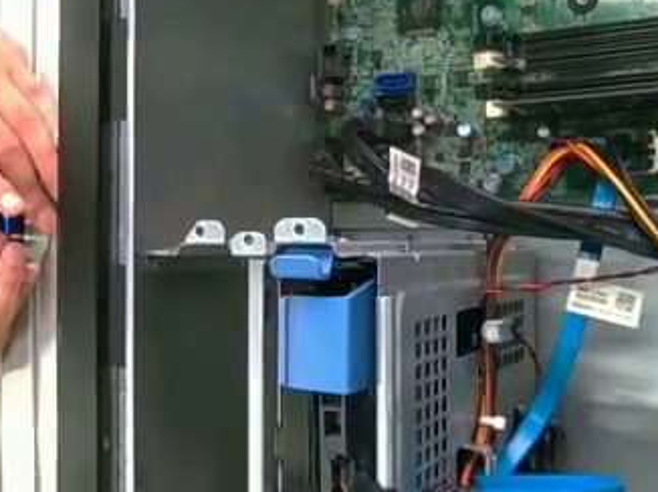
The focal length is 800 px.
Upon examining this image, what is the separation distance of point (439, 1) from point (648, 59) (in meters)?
0.098

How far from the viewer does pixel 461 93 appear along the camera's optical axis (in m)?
0.350

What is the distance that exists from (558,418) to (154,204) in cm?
19.9

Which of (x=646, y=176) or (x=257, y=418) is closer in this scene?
(x=257, y=418)

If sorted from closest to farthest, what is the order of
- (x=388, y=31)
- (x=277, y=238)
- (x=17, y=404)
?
1. (x=277, y=238)
2. (x=388, y=31)
3. (x=17, y=404)

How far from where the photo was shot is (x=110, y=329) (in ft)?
0.815

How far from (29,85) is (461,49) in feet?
0.979

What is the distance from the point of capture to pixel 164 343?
0.887ft

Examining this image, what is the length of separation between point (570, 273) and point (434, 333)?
0.378 ft

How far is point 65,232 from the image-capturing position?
0.824 feet

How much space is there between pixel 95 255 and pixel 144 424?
56 mm

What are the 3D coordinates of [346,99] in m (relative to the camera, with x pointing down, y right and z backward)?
(-0.070, 0.008, -0.380)

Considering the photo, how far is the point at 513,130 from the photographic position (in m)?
0.338

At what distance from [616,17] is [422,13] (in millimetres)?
85

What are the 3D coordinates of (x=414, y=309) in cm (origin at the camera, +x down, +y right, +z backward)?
(1.9, 2.6, -24.0)

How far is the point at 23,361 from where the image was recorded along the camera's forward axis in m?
0.534

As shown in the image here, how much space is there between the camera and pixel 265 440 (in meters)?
0.238

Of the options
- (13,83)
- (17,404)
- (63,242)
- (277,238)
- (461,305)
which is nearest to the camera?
(277,238)

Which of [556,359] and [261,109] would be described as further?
[261,109]

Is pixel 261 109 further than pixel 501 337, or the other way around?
pixel 261 109

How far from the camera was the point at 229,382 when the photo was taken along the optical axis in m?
0.320

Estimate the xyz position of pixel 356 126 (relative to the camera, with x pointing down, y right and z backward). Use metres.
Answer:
(-0.049, 0.011, -0.325)

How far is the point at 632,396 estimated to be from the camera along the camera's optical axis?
0.332 metres
